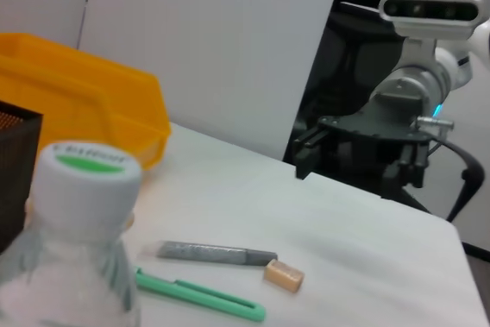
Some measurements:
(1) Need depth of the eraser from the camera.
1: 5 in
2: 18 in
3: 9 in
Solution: 2
